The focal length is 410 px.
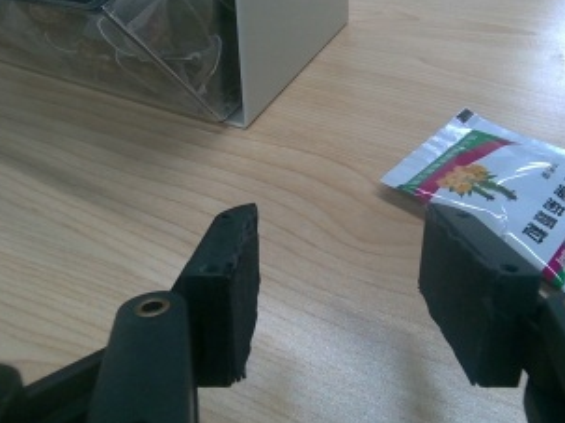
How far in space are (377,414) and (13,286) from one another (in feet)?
0.465

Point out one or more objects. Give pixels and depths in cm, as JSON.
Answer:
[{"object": "sachet", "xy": [528, 194], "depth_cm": 14.6}]

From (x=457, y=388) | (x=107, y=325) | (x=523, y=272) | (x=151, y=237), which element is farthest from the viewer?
(x=151, y=237)

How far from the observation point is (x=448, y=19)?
0.261 m

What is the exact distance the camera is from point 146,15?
15.1 cm

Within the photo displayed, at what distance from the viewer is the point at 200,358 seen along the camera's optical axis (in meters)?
0.075

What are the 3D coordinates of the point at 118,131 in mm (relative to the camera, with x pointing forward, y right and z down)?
(220, -87, -43)

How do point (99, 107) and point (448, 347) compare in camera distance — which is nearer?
point (448, 347)

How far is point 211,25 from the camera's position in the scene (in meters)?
0.176

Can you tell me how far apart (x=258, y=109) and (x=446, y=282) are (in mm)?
149

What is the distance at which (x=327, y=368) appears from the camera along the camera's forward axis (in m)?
0.125

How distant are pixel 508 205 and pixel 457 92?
0.292ft

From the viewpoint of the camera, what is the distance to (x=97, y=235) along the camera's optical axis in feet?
0.568

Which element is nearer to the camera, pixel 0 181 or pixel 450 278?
pixel 450 278

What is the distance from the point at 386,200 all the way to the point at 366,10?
18.1cm

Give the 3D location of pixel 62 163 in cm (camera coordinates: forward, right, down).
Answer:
(20.8, -10.9, -2.4)

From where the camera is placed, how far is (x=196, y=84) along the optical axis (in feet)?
0.598

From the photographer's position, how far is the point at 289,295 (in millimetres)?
144
